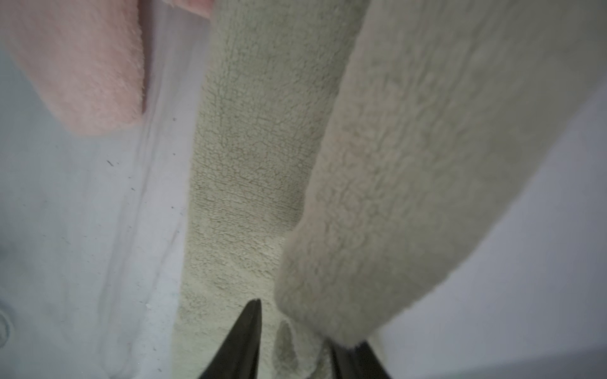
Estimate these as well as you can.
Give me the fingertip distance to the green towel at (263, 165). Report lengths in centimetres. roughly 6.5 centimetres
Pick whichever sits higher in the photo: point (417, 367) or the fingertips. the fingertips
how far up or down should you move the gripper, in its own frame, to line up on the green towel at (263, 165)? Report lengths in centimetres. up 5.1 centimetres
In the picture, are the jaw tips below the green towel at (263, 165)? yes
